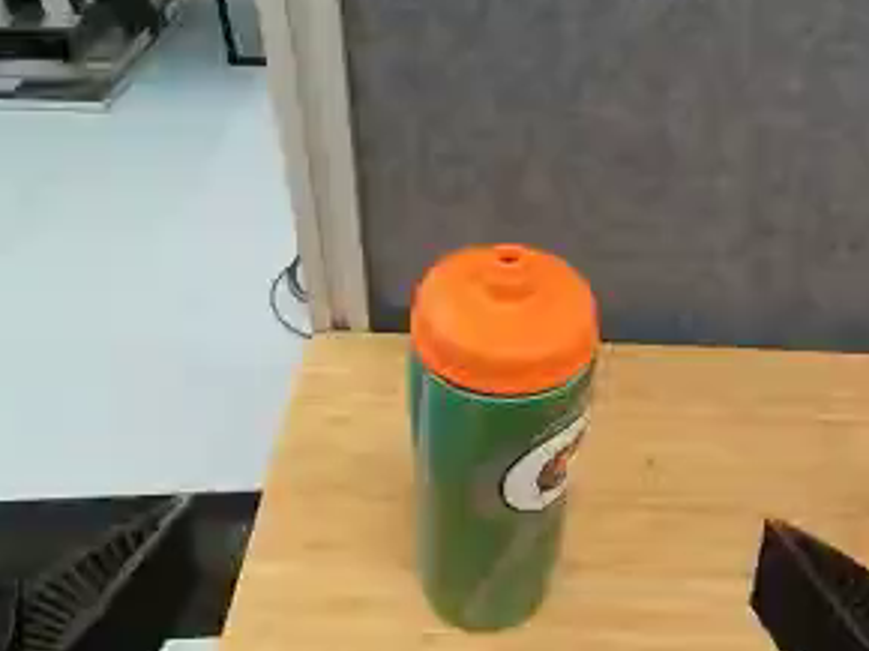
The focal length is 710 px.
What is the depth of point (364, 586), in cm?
40.9
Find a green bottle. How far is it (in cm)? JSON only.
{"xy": [501, 316], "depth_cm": 25.1}
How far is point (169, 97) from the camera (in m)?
2.495
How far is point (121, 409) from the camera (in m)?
1.460
